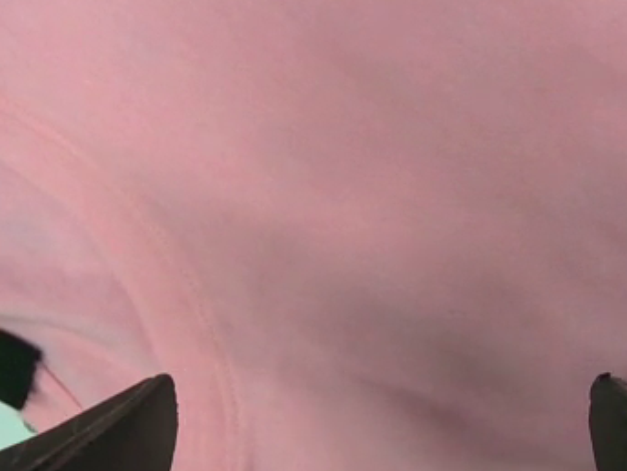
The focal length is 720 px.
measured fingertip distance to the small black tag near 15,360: 13 centimeters.
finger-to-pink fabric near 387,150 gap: 5 centimeters.
